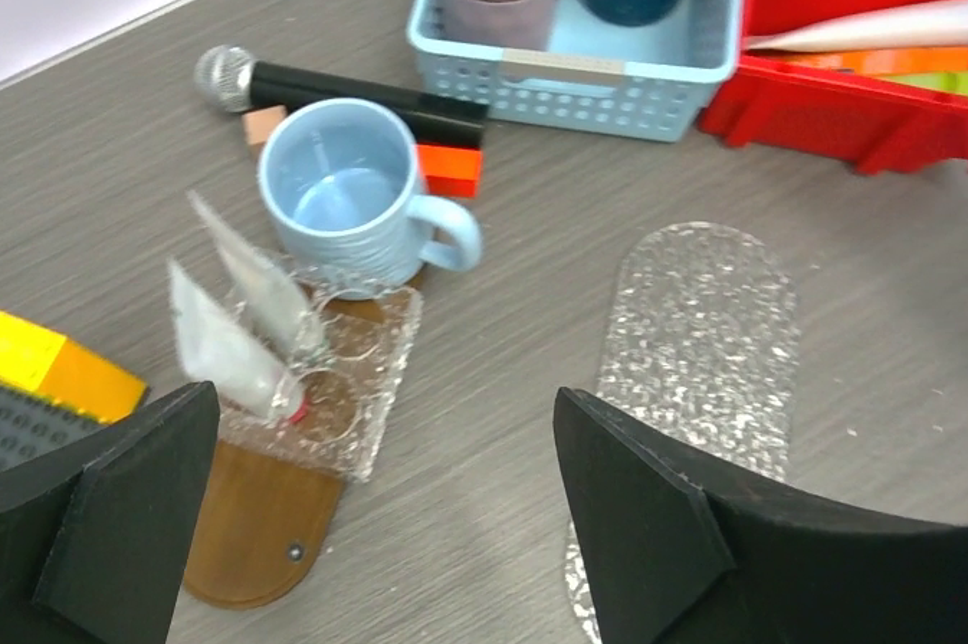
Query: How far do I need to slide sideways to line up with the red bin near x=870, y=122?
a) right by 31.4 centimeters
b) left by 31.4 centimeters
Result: a
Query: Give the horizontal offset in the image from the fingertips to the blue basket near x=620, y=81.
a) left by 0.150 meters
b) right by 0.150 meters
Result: b
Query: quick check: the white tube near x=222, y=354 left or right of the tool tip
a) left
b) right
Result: a
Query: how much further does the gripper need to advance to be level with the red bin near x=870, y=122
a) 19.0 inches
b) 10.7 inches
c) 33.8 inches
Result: b
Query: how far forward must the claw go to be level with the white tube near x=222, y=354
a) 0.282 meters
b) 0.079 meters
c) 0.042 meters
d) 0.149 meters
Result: b
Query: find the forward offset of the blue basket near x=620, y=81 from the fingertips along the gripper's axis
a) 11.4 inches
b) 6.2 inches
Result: a
